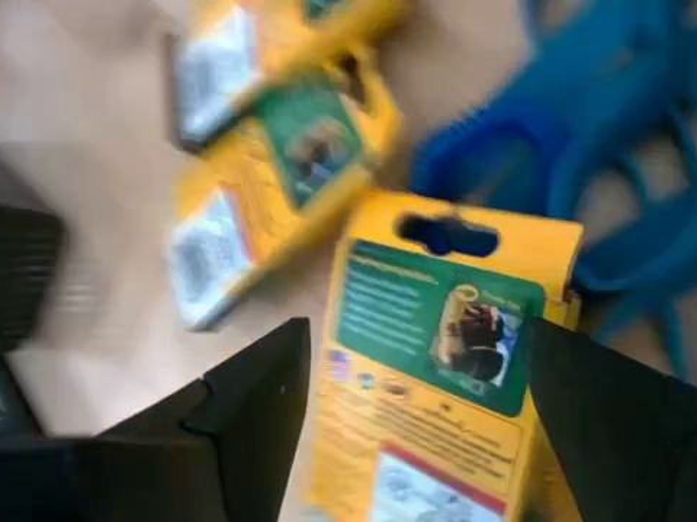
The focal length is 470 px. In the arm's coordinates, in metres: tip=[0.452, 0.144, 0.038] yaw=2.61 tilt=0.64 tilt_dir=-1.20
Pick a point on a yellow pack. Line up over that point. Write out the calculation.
Yellow pack: at (439, 348)
Spot straight below the gripper: (440, 335)
Error right in the image ≈ 0.000 m
Error up in the image ≈ -0.004 m
Image right, in the arm's axes = (cos(yaw), sin(yaw)) = (cos(2.61), sin(2.61)) = (-0.862, 0.507)
Image up, in the arm's axes = (-sin(yaw), cos(yaw)) = (-0.507, -0.862)
Move = error right × image right + error up × image up = 0.000 × (-0.862, 0.507) + (-0.004) × (-0.507, -0.862) = (0.002, 0.003) m
New position = tip + move = (0.452, 0.144) + (0.002, 0.003) = (0.454, 0.147) m
Length of the move = √(0.002² + 0.003²) = 0.004 m
Already lined up (within 0.02 m)? 0.004 < 0.02, so yes
